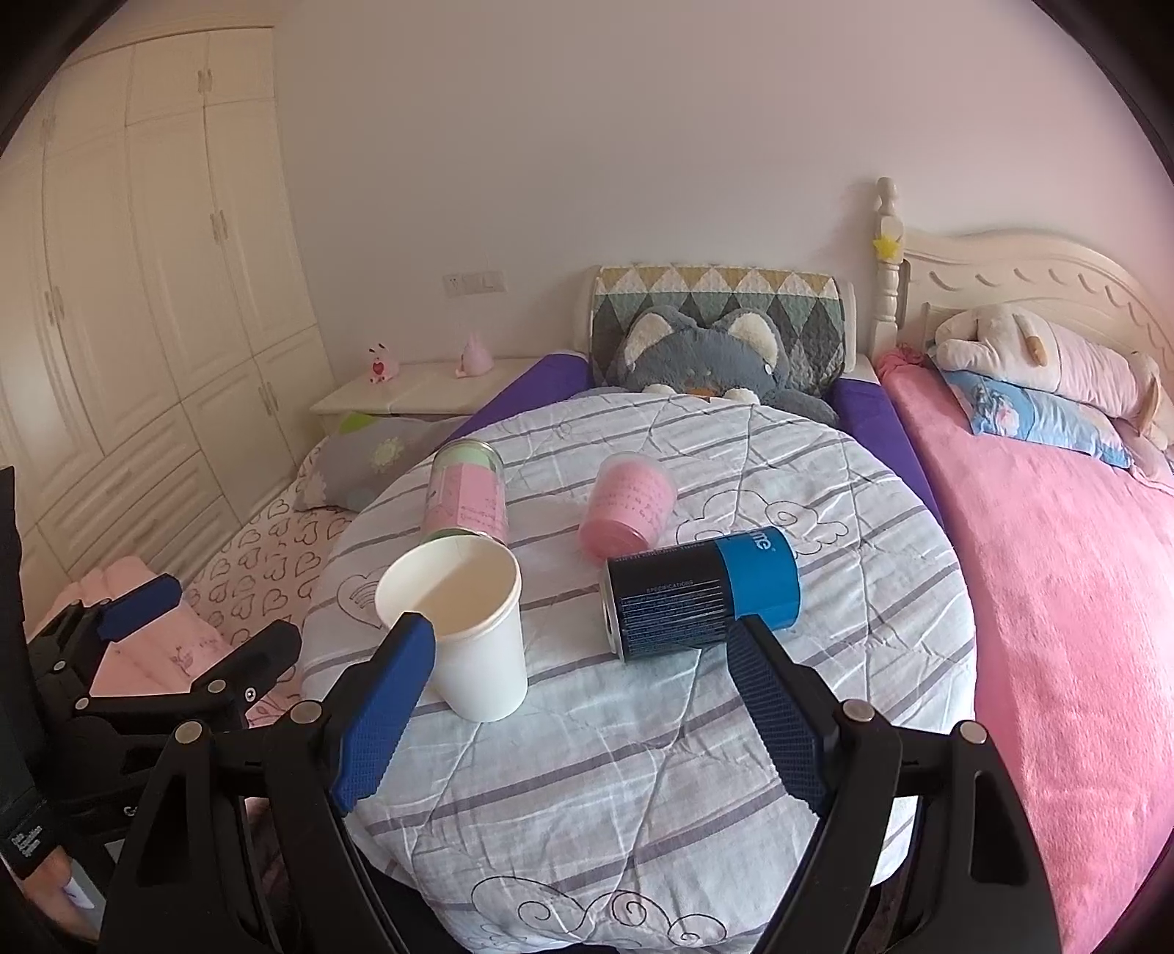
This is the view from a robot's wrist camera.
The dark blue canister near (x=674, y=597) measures 58 millimetres across.
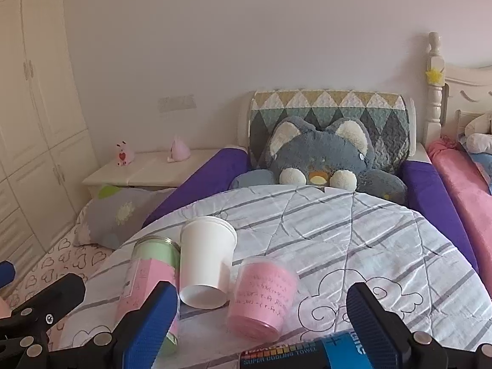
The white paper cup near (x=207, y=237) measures 57 millimetres across.
